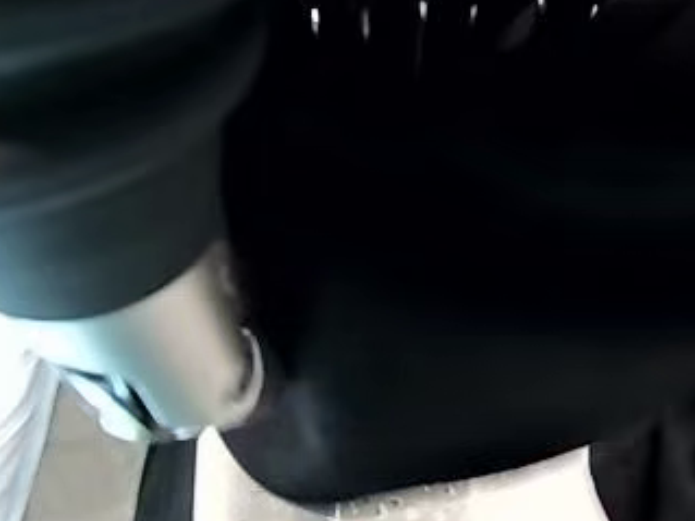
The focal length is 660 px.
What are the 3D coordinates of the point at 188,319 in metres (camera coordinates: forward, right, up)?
(0.086, -0.020, -0.007)

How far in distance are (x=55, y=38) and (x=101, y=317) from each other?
0.036 m

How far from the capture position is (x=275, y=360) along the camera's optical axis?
0.335ft

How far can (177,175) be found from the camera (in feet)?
0.232

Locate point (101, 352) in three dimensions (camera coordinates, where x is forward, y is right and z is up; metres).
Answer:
(0.084, -0.030, -0.011)

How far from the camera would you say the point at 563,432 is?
0.353 feet

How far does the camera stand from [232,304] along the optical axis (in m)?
0.094

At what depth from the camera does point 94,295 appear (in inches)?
3.04

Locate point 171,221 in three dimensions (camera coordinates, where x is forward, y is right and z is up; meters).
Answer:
(0.075, -0.019, 0.004)

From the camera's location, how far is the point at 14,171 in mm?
62

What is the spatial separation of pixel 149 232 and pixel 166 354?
20 millimetres

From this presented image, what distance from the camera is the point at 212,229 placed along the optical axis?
0.081m

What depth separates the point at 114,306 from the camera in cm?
7.9

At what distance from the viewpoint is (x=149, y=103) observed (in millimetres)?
62
